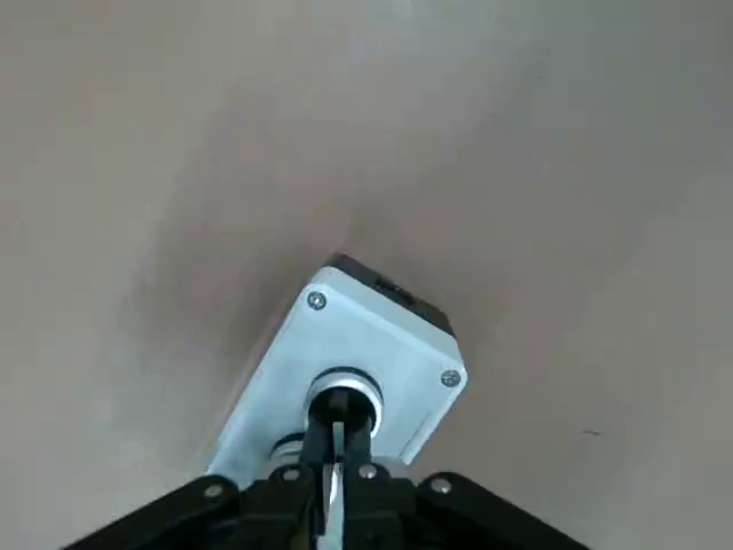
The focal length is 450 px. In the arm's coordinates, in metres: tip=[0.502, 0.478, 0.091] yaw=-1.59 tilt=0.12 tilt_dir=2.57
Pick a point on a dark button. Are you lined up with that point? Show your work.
Dark button: pixel (344, 400)
Going straight down, the gripper lands at: (362, 346)
Offset right in the picture ≈ 0.000 m
Offset up in the picture ≈ 0.011 m (as if seen from straight overhead; perspective puts the point's pixel below the landing spot)
Picture right, in the arm's axes = (cos(yaw), sin(yaw)) = (cos(-1.59), sin(-1.59)) = (-0.019, -1.000)
Picture up, in the arm's axes = (-sin(yaw), cos(yaw)) = (1.000, -0.019)
Move = offset right × picture right + offset up × picture up = 0.000 × (-0.019, -1.000) + 0.011 × (1.000, -0.019) = (0.011, 0.000) m
Target = tip + move = (0.502, 0.478) + (0.011, 0.000) = (0.513, 0.478) m
Distance to move = √(0.011² + 0.000²) = 0.011 m
Lined up (within 0.02 m)? 0.011 < 0.02, so yes
